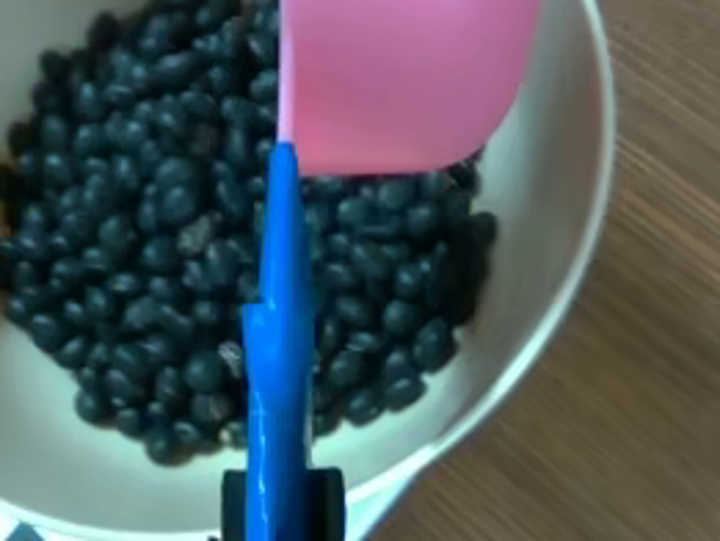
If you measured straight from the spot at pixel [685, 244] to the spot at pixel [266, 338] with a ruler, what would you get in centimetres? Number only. 20.1
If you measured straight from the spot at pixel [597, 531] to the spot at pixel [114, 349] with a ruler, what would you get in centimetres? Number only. 13.8
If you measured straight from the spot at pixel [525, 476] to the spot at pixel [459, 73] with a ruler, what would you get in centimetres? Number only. 16.3
